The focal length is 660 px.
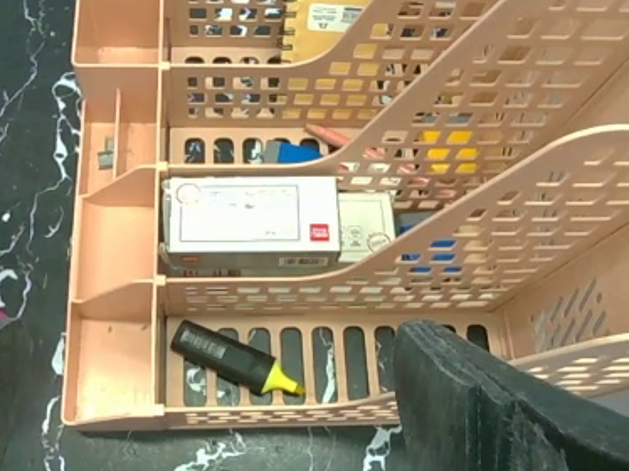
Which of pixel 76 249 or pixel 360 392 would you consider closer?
pixel 76 249

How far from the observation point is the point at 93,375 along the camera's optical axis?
1.497 ft

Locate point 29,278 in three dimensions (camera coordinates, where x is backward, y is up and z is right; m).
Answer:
(-0.479, -0.032, -0.216)

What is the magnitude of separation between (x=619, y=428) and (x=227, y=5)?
0.49 m

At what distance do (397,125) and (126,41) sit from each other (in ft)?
0.91

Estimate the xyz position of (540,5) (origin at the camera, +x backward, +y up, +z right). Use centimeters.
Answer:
(-31.8, 10.5, 10.3)

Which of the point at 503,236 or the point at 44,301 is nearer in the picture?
the point at 503,236

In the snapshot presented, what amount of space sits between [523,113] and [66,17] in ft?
1.30

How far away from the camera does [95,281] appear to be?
1.527ft

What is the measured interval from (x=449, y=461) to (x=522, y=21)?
0.893ft

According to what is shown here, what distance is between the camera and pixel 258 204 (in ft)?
1.43

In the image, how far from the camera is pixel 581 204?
1.088 feet

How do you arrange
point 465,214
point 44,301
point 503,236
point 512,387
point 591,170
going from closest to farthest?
point 512,387 < point 591,170 < point 465,214 < point 503,236 < point 44,301

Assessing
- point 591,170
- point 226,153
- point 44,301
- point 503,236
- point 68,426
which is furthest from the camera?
point 226,153

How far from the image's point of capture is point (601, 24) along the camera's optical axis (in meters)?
0.34

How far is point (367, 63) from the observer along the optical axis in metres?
0.48

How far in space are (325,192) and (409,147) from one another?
61mm

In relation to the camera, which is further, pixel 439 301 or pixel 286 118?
pixel 286 118

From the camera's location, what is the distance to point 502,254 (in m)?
0.39

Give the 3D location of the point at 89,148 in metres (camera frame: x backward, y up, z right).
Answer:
(-0.502, 0.068, -0.175)

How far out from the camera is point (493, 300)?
0.48 meters

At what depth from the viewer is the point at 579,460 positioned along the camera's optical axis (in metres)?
0.08

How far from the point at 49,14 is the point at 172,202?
0.26 meters
